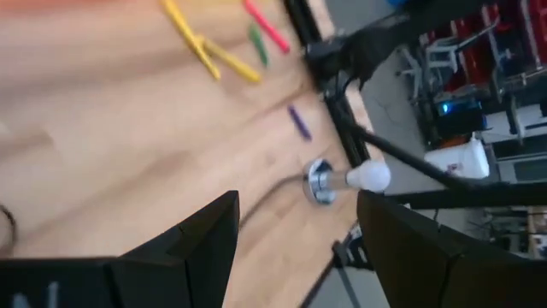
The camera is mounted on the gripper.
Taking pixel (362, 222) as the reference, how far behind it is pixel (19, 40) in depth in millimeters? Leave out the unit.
182

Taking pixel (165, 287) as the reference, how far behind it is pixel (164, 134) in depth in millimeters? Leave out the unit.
327

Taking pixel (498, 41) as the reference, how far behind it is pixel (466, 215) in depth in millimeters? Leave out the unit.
888

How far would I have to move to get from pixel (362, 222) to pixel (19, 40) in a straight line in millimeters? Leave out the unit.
376

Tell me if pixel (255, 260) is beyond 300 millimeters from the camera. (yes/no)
yes

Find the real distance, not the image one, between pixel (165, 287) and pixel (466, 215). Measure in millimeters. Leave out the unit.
5241

